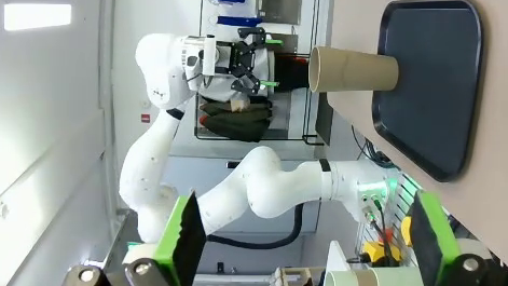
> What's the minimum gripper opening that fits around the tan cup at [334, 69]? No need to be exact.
7 centimetres
